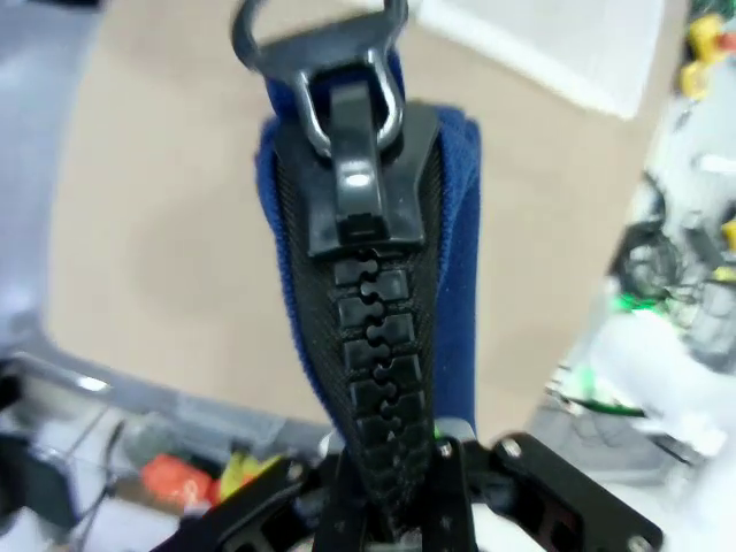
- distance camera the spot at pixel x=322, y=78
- The spot at pixel x=322, y=78 sits about 7.8 centimetres away.
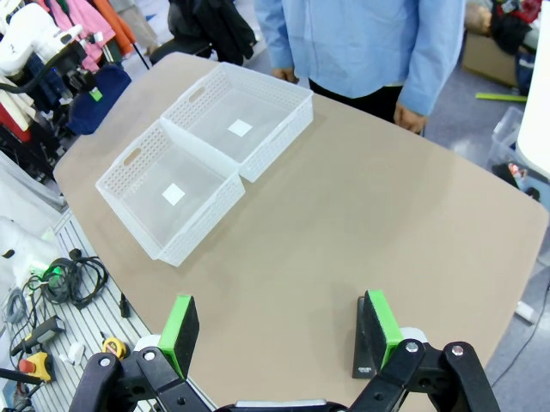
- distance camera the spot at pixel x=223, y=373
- The spot at pixel x=223, y=373 sits about 43.9 centimetres away.
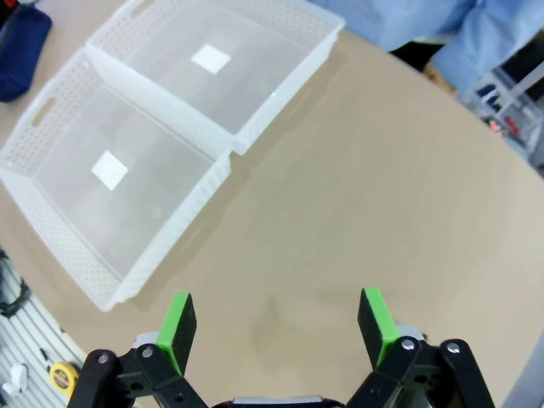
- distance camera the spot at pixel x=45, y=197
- The spot at pixel x=45, y=197 sits about 36.3 centimetres away.
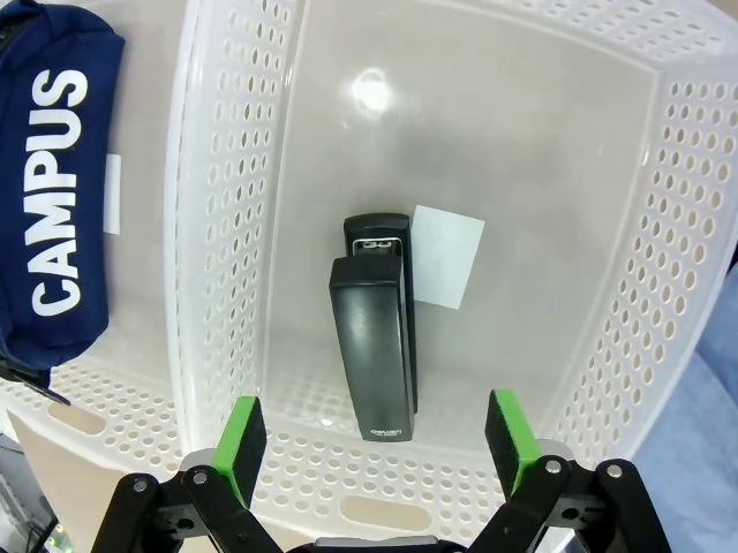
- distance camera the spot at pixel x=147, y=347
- The spot at pixel x=147, y=347 sits about 25.8 centimetres away.
